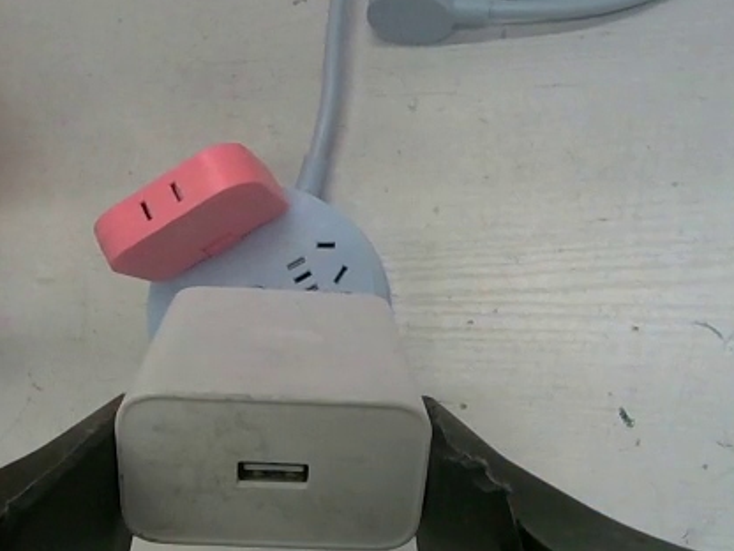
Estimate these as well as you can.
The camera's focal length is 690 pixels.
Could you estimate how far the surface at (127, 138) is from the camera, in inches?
13.5in
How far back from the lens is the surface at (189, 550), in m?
0.299m
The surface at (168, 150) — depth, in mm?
337mm
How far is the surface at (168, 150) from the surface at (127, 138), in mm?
25mm
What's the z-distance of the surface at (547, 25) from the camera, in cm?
30.7cm
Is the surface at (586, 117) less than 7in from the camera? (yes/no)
no
